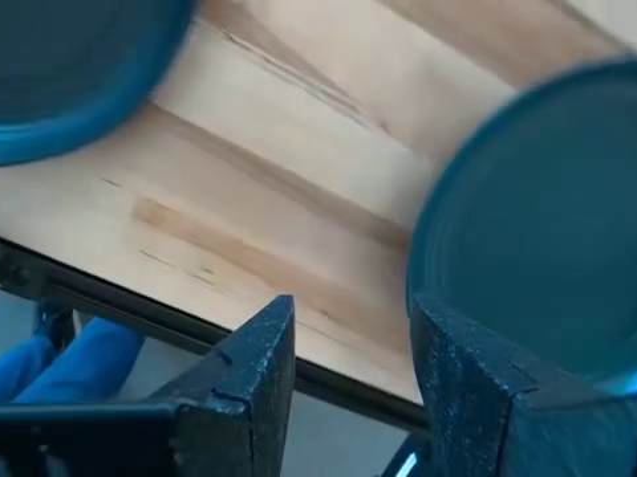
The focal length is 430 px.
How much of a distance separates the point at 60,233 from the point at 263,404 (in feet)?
0.635

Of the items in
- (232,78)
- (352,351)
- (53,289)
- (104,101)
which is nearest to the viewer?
(104,101)

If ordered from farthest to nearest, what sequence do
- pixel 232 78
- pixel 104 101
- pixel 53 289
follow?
pixel 53 289 > pixel 232 78 > pixel 104 101

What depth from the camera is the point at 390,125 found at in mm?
214

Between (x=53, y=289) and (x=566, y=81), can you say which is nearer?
(x=566, y=81)

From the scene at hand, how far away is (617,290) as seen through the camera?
0.252m

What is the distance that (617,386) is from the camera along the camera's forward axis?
0.253 m

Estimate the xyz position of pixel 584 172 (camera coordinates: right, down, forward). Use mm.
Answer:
(138, -34, 223)

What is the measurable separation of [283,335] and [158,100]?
0.524 ft

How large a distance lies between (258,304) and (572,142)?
0.182m

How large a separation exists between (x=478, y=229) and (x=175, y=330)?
0.567 feet

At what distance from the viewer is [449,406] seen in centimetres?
8.2

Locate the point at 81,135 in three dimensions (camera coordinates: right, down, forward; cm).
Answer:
(-9.9, -4.3, 17.7)

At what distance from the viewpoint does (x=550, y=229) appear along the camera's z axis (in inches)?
9.25

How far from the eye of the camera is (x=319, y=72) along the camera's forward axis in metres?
0.203

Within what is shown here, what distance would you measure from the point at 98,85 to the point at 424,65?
0.148m

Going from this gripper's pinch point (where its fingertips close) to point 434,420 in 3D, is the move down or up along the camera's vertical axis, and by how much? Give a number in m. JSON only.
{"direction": "down", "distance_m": 0.020}

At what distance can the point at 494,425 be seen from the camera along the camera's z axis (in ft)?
0.218

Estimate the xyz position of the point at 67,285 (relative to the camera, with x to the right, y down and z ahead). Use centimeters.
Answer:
(-13.2, 2.5, 22.3)

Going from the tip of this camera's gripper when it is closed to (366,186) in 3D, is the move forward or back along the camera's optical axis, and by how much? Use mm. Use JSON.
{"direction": "forward", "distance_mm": 114}

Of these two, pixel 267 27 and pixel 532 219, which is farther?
pixel 532 219

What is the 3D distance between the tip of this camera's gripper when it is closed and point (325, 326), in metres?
0.141

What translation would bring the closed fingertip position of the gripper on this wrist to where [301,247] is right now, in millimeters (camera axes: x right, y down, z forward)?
(-18, -14, 120)

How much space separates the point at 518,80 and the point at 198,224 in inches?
6.95

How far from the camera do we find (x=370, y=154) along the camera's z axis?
218 mm

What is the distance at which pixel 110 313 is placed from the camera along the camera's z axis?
0.751 feet

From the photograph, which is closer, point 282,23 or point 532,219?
point 282,23
